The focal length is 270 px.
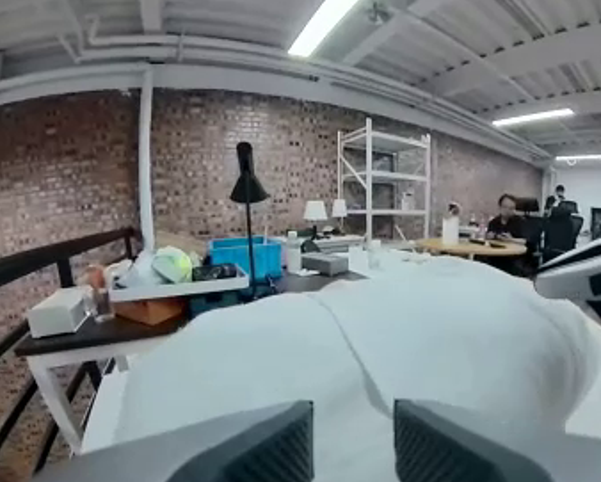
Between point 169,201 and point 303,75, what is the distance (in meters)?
2.09

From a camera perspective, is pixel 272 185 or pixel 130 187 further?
pixel 272 185

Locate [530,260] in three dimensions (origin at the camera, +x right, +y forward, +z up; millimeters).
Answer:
(2411, 2219, -156)

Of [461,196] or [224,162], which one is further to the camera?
[461,196]

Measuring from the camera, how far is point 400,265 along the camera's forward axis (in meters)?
1.22

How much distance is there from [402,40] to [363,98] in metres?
0.93

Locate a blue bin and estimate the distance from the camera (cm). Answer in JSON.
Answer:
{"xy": [269, 257], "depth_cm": 115.0}

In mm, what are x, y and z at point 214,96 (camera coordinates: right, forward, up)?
(-947, 2748, 1541)

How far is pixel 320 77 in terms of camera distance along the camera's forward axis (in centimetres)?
307.7

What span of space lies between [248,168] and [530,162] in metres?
7.04

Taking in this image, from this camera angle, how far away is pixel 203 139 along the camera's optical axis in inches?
108.14

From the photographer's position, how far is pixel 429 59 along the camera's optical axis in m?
2.84

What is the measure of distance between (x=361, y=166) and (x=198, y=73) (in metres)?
2.17

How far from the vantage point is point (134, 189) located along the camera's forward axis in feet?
8.35

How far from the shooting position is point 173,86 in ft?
8.42

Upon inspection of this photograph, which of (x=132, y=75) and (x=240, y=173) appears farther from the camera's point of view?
(x=132, y=75)

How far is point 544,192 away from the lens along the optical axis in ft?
16.20

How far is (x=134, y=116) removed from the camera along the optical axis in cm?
247.9
